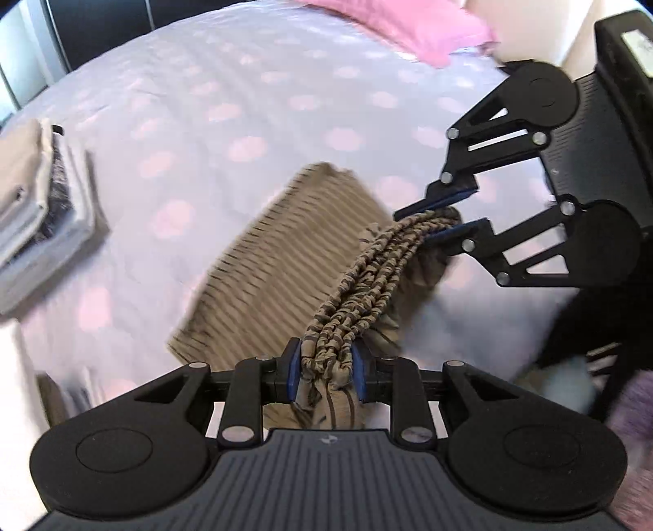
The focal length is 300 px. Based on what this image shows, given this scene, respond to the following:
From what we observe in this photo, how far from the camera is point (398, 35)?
65.6 cm

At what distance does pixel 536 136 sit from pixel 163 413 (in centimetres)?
19.0

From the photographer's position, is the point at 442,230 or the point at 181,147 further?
the point at 181,147

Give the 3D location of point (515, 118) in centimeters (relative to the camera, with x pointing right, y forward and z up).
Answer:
(9.8, 12.1, 8.8)

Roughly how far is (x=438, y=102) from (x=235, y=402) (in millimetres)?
732

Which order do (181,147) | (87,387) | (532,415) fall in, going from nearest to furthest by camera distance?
(532,415) → (87,387) → (181,147)

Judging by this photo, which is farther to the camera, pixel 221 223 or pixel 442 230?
pixel 221 223

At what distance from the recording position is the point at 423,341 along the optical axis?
13.89 inches

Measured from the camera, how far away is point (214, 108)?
504 mm

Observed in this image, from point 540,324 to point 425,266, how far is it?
324 mm

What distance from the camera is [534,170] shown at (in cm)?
52.6

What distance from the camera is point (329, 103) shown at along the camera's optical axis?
1.754 ft

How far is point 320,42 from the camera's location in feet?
2.210

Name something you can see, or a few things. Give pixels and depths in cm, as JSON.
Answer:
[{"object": "pink pillow", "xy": [408, 29], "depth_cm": 64.3}, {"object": "bedspread", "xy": [244, 102], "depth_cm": 51.7}]

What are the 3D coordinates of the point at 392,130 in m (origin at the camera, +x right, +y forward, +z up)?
(0.118, 0.514, 0.291)

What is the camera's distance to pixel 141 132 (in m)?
0.465

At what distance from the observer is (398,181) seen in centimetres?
45.7

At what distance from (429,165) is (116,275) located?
519mm
